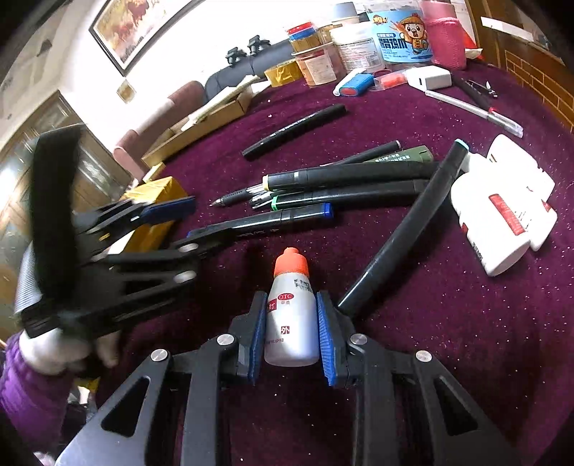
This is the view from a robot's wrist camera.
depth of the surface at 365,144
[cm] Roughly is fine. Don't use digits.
Nineteen centimetres.

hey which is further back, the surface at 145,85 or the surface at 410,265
The surface at 145,85.

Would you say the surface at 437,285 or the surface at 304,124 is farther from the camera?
The surface at 304,124.

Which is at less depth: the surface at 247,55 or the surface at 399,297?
The surface at 399,297.

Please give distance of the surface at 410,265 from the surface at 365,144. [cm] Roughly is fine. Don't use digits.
Thirteen centimetres.

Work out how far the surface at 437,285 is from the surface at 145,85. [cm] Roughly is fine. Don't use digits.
Two hundred sixty-five centimetres.

